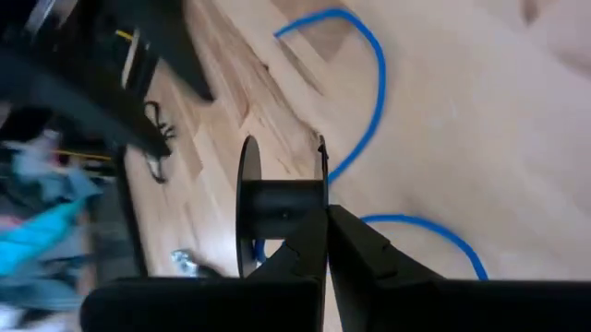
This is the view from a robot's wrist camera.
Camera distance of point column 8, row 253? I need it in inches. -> 40.8 in
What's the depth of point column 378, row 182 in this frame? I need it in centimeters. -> 21.9 cm
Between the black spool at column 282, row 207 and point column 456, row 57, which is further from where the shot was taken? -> point column 456, row 57
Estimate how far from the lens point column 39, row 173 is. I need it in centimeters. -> 123.3 cm
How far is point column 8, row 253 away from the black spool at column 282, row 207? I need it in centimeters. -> 138.7 cm
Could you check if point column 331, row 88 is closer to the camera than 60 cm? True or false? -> true
